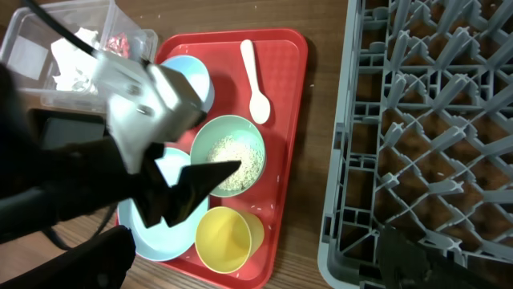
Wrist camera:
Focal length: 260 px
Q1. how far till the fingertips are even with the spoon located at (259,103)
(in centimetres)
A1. The spoon located at (259,103) is 33.1 centimetres ahead.

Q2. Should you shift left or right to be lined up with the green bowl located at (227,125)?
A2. Left.

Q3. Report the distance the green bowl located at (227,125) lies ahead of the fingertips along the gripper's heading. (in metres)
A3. 0.304 metres ahead.

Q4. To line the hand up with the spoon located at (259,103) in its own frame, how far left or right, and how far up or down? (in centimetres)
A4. The gripper should go 0.6 centimetres right and 4.2 centimetres down.

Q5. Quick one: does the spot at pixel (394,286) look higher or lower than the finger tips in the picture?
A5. In the picture, the spot at pixel (394,286) appears lower than the finger tips.

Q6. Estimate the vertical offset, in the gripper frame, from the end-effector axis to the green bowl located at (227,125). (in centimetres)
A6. It's 7.0 centimetres down.

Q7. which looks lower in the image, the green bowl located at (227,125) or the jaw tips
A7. In the image, the jaw tips appear lower than the green bowl located at (227,125).

